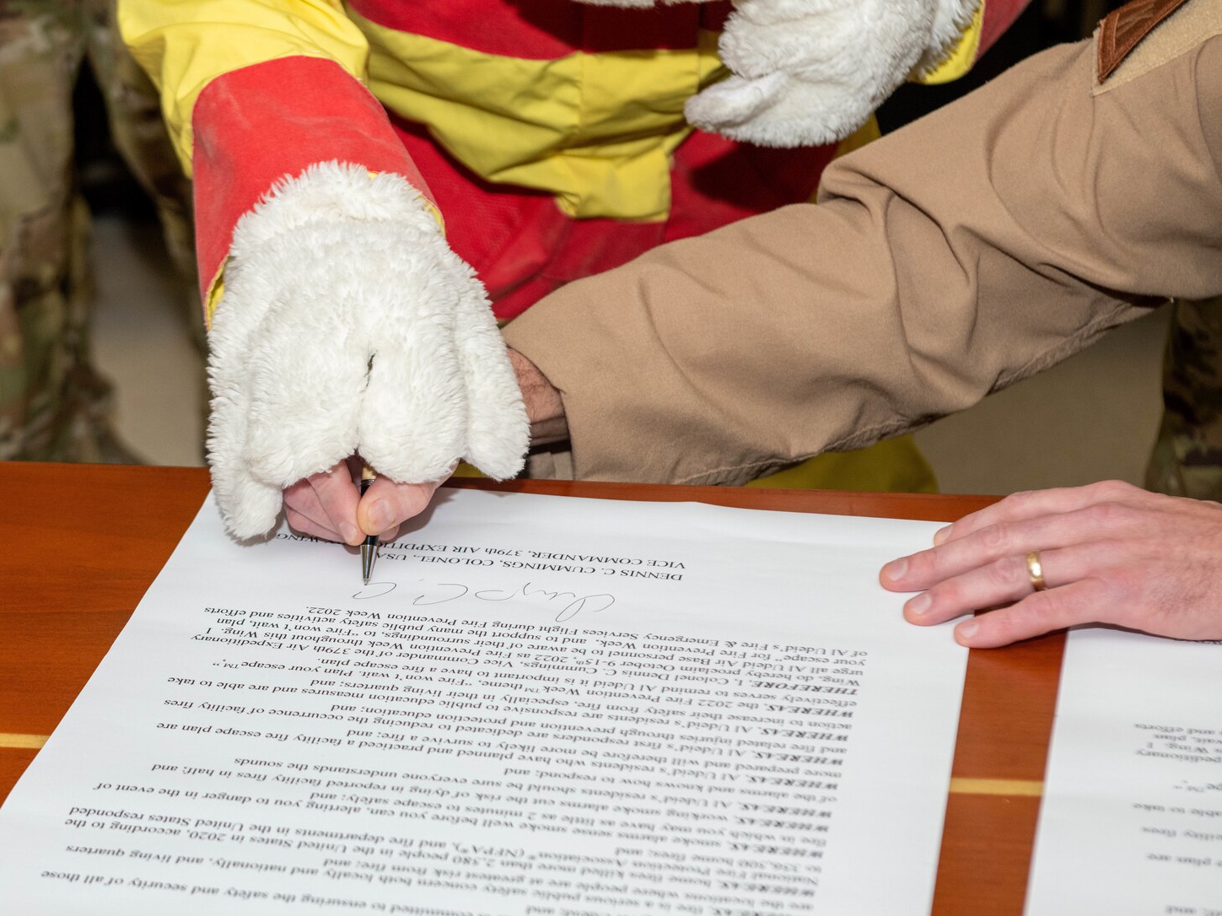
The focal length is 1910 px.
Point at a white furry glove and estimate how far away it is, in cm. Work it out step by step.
Location: (351, 348)
Endpoints: (341, 460), (354, 166)
Span in the image = √((354 - 341)² + (460 - 166)²) = 294 px
Physical span ≈ 16.0 cm
Depth = focal length · physical span / span in the image = 1910 · 16.0 / 294 = 103.9 cm
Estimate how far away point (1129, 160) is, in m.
1.14
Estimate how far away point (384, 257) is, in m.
1.04
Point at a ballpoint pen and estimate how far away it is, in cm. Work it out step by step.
Location: (369, 539)
Endpoints: (366, 583), (368, 465)
Span in the image = √((368 - 366)² + (583 - 465)²) = 118 px
Physical span ≈ 6.7 cm
Depth = focal length · physical span / span in the image = 1910 · 6.7 / 118 = 108.4 cm
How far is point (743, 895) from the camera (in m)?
0.87
